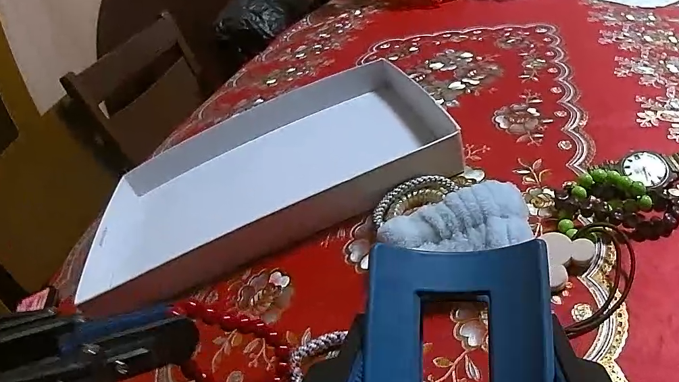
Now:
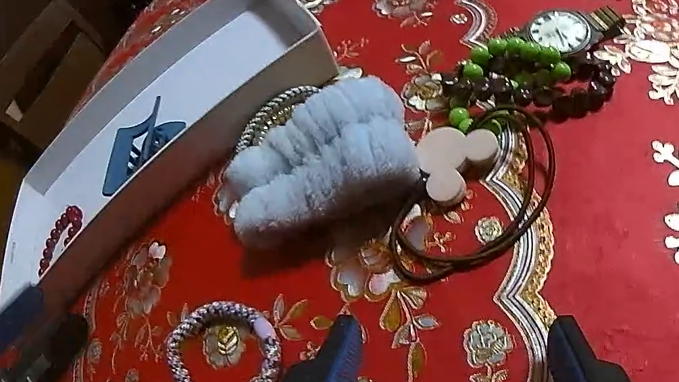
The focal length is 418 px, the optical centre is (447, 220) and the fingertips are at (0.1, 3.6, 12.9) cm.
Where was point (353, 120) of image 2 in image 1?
[497, 214]
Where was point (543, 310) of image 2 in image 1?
[616, 373]
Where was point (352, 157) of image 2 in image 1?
[495, 242]
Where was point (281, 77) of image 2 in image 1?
[418, 164]
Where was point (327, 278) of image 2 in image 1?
[451, 330]
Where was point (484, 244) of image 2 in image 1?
[577, 322]
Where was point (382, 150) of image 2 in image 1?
[516, 241]
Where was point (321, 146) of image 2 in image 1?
[469, 228]
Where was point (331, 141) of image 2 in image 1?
[477, 226]
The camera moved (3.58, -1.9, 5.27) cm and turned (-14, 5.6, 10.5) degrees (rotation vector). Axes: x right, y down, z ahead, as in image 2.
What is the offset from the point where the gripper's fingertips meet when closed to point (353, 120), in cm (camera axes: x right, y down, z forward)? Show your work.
Same point in image 1: (497, 214)
Lens distortion: small
With the camera's turn undone = (497, 214) rotated by (14, -5.6, -10.5) degrees = (445, 105)
Parallax in x = 445 - 353 = 92 px
Pixels from centre = 445 - 447 = -2 px
Depth = (focal length · move right - pixels from centre · move ahead) / parallax = (418 · 3.58 - (-2) · 5.27) / 92 = (1496.44 - (-10.54)) / 92 = 1506.98 / 92 = 16.4 cm
Right of the camera ≈ -3.9 cm
Down from the camera ≈ -4.1 cm
From the fingertips = (right, down, depth) - fingertips = (-3.9, -4.1, 16.4) - (0.1, 3.6, 12.9) = (-4.0, -7.7, 3.5) cm
Between the fingers? no
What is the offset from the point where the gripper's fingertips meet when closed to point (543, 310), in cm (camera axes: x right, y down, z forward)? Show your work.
Same point in image 1: (616, 373)
Lens distortion: too large to triangulate
Depth ≈ 14.1 cm
Right of the camera = (x - centre x) · depth / focal length = (543 - 447) · 14.1 / 418 = 3.2 cm
Down from the camera = (y - centre y) · depth / focal length = (310 - 220) · 14.1 / 418 = 3.0 cm
From the fingertips = (right, down, depth) - fingertips = (3.2, 3.0, 14.1) - (0.1, 3.6, 12.9) = (3.1, -0.6, 1.2) cm
Between the fingers? maybe
